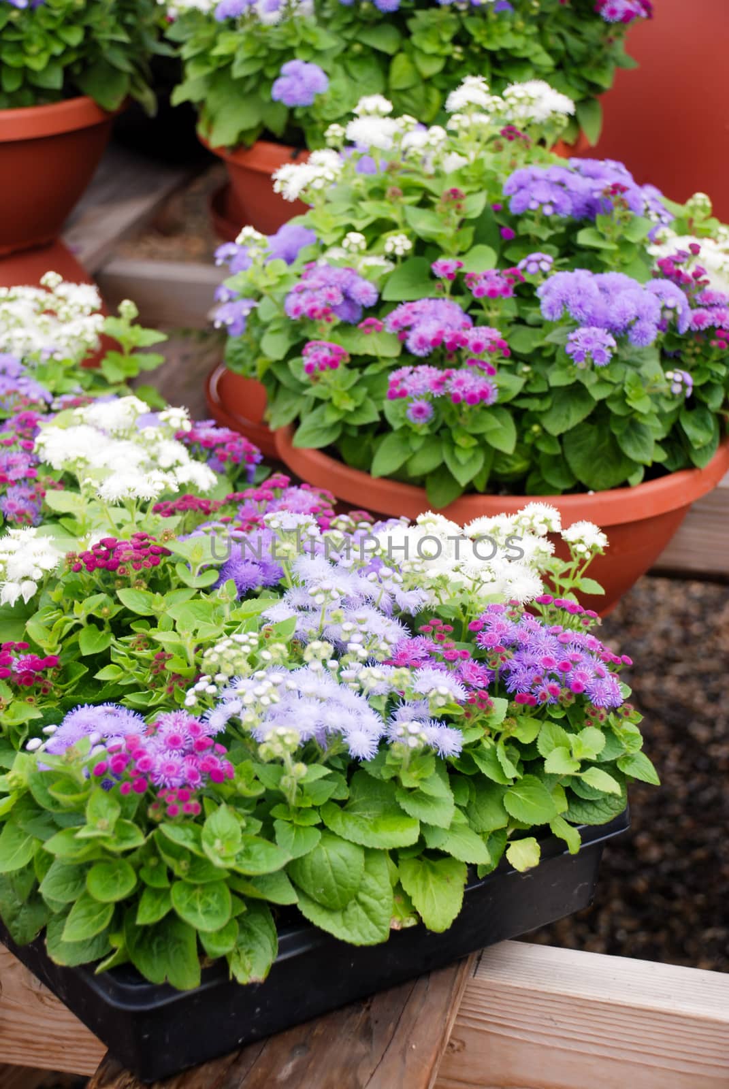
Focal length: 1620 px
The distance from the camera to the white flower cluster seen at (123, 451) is 38.0 in.
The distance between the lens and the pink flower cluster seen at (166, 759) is 30.1 in.
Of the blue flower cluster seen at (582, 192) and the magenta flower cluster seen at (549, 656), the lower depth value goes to the magenta flower cluster.
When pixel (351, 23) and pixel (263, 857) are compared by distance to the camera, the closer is pixel (263, 857).
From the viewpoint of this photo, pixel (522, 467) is 42.1 in away.
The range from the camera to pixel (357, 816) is 31.8 in.
